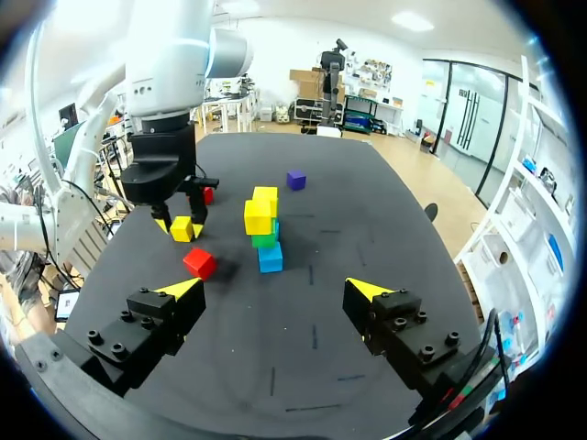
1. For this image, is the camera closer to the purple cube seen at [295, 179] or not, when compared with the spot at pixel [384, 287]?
no
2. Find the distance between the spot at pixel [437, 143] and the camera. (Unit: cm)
322.1 cm
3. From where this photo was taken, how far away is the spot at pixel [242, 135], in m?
0.701 m
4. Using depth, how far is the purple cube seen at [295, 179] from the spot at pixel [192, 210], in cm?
22.0 cm
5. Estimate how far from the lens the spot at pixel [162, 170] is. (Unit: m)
0.171 m
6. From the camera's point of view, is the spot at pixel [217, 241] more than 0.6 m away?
no
